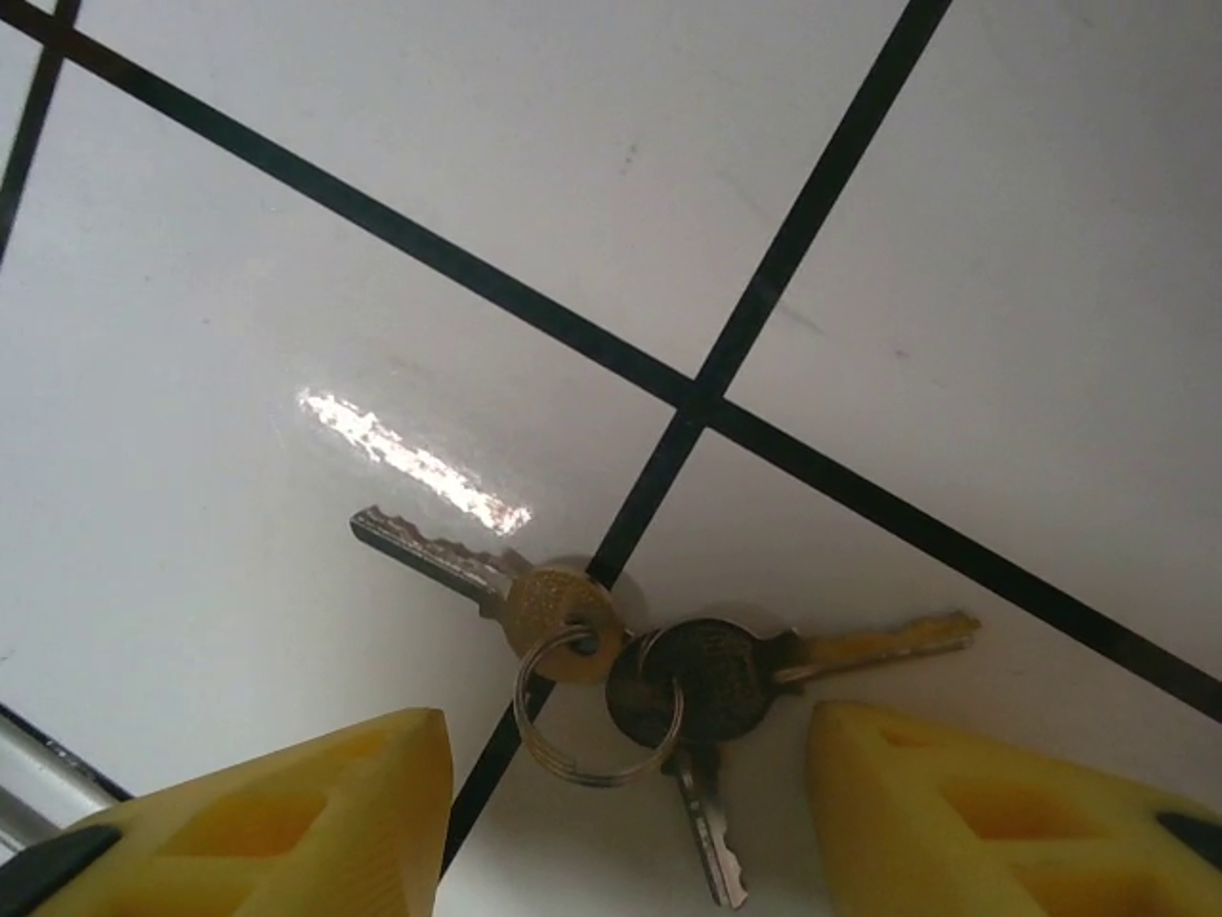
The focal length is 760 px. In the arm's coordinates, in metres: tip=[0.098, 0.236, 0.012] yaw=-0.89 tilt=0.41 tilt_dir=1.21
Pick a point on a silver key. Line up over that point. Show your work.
Silver key: at (694, 765)
Going straight down, the gripper lands at: (632, 733)
Error right in the picture ≈ 0.008 m
Error up in the picture ≈ -0.005 m
Picture right, in the arm's axes = (cos(yaw), sin(yaw)) = (cos(-0.89), sin(-0.89)) = (0.629, -0.777)
Picture up, in the arm's axes = (-sin(yaw), cos(yaw)) = (0.777, 0.629)
Move = error right · picture right + error up · picture up = 0.008 · (0.629, -0.777) + (-0.005) · (0.777, 0.629) = (0.001, -0.009) m
Target = tip + move = (0.098, 0.236) + (0.001, -0.009) = (0.099, 0.227) m
Distance to move = √(0.001² + (-0.009)²) = 0.009 m
Lined up to begin with (within 0.02 m)? 0.009 < 0.02, so yes
